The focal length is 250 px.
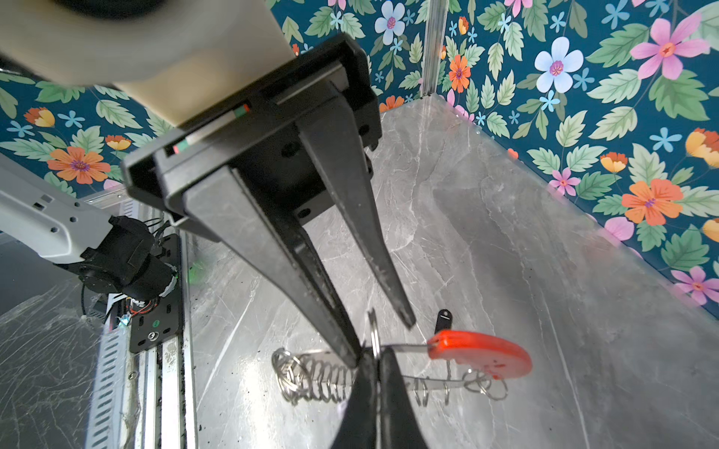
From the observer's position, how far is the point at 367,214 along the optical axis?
0.294 feet

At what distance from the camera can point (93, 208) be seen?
1.053 feet

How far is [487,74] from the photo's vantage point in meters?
0.61

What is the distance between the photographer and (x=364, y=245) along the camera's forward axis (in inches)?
3.51

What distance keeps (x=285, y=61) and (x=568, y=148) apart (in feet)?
1.93

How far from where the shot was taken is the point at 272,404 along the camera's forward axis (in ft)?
1.11

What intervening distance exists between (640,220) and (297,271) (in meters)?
0.60

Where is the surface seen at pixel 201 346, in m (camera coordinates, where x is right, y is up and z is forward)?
(-0.269, -0.188, 0.385)

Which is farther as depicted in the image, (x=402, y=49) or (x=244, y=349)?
(x=402, y=49)

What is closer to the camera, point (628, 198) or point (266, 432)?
point (266, 432)

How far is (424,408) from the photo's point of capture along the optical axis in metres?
0.33

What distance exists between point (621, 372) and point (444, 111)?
0.62 metres

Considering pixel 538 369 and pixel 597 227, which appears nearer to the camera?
pixel 538 369

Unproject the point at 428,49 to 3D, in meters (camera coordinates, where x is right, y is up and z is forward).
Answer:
(0.149, 0.449, 0.723)

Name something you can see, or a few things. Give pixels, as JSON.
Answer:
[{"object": "small silver rings", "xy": [311, 377]}]

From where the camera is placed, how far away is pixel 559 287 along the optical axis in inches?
16.27

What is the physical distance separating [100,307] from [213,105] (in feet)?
1.77

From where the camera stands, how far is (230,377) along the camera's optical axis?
360 mm
